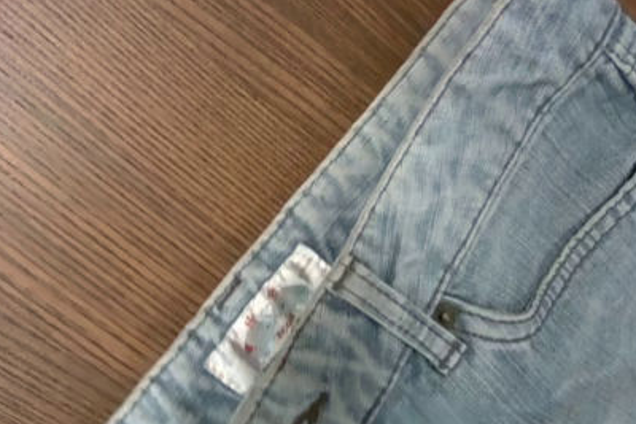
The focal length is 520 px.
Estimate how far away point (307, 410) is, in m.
0.180
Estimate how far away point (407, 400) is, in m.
0.190
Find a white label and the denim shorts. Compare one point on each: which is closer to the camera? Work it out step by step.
White label: at (248, 346), depth ≈ 17.4 cm
Denim shorts: at (538, 216), depth ≈ 19.8 cm
Compare the depths: 17.4 < 19.8
Closer: white label
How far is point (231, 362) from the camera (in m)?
0.173
